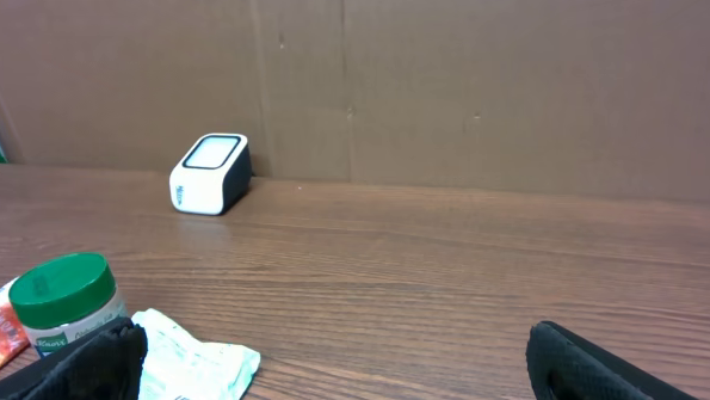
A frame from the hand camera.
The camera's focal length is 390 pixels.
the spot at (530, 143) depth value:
57 centimetres
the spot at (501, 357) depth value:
32 centimetres
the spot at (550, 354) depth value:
9 centimetres
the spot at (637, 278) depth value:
40 centimetres
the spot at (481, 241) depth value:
48 centimetres
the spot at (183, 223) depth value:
55 centimetres
